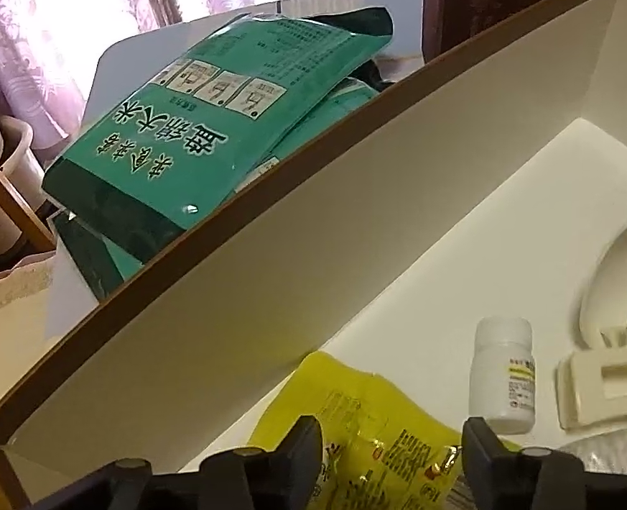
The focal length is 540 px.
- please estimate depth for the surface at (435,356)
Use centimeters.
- 23.6 cm.
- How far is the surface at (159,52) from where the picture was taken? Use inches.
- 16.2 in.
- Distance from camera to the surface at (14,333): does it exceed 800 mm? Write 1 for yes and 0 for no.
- 0
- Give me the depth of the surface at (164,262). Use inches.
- 5.6 in.
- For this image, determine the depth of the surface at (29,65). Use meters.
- 1.215 m.
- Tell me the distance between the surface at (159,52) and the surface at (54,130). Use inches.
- 46.2 in.
